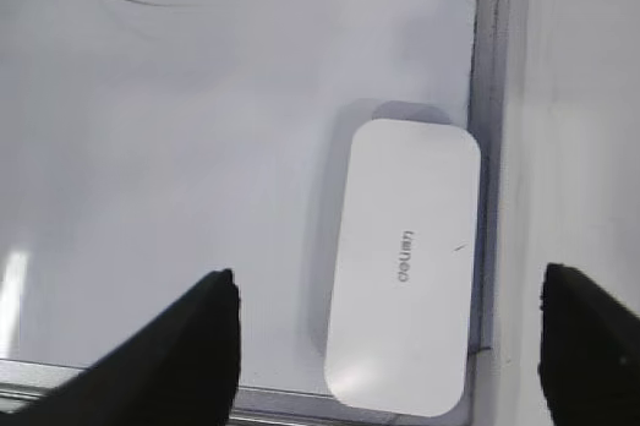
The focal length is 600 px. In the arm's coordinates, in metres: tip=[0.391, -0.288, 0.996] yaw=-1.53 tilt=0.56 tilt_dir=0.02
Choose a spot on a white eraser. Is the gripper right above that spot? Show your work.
White eraser: at (406, 249)
Spot straight below the gripper: (376, 283)
Gap right in the picture ≈ 0.014 m
Gap up in the picture ≈ 0.014 m
Picture right, in the arm's axes = (cos(yaw), sin(yaw)) = (cos(-1.53), sin(-1.53)) = (0.041, -0.999)
Picture up, in the arm's axes = (-sin(yaw), cos(yaw)) = (0.999, 0.041)
Move = gap right · picture right + gap up · picture up = 0.014 · (0.041, -0.999) + 0.014 · (0.999, 0.041) = (0.015, -0.013) m
New position = tip + move = (0.391, -0.288) + (0.015, -0.013) = (0.406, -0.301) m
Length of the move = √(0.015² + (-0.013)²) = 0.01985 m
Lined up (within 0.02 m)? 0.01985 < 0.02, so yes
